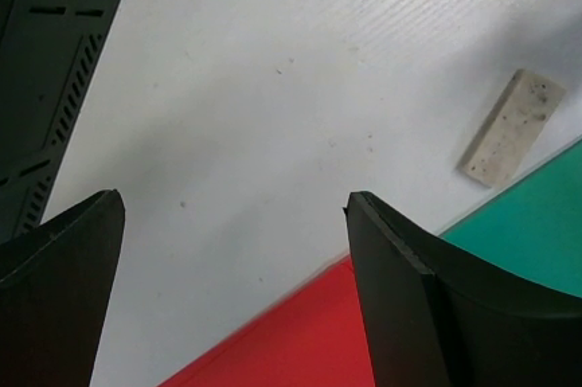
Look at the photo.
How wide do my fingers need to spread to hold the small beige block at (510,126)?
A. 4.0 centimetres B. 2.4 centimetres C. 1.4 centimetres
B.
